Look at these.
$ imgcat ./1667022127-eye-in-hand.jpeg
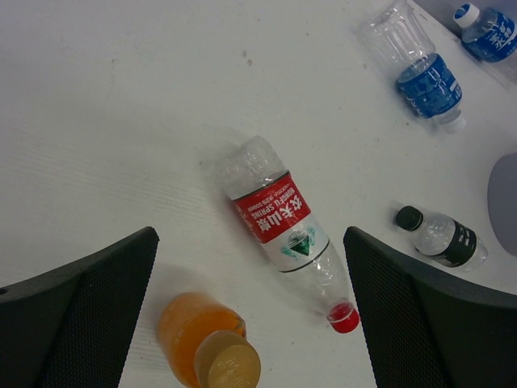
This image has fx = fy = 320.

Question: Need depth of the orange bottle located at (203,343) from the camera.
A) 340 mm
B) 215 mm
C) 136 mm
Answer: B

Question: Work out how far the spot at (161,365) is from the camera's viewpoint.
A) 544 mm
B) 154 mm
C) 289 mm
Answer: C

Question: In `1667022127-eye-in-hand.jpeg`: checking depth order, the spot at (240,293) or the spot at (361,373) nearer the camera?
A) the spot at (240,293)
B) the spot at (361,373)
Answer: A

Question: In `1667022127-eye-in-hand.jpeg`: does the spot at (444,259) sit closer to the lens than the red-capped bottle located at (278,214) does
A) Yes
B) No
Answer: B

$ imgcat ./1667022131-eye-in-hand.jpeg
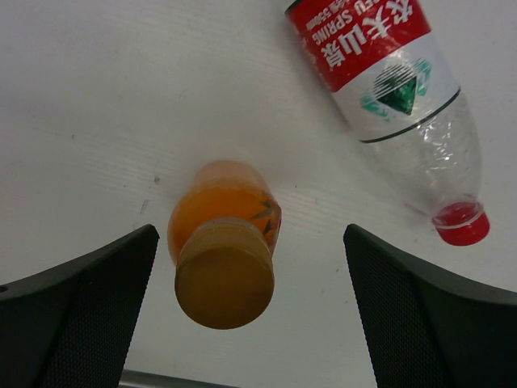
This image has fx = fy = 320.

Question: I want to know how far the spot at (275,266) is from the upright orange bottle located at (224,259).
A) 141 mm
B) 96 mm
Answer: A

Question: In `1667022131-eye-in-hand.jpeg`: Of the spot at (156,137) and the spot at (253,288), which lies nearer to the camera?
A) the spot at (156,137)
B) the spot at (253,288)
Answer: B

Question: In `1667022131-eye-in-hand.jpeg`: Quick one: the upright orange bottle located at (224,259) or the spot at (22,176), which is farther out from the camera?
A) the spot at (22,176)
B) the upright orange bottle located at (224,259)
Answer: A

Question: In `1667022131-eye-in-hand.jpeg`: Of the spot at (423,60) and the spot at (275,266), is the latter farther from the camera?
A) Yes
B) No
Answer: A

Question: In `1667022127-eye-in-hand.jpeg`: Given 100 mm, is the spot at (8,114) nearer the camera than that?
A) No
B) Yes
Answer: A

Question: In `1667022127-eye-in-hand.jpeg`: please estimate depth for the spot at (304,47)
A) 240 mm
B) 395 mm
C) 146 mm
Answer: B

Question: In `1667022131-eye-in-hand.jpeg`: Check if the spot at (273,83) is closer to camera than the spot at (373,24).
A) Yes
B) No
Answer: B

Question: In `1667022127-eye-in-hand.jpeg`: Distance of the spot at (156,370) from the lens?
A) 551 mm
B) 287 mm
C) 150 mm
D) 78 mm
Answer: B

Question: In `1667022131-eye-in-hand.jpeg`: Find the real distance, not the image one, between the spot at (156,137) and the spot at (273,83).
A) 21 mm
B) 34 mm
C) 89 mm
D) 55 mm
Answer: C

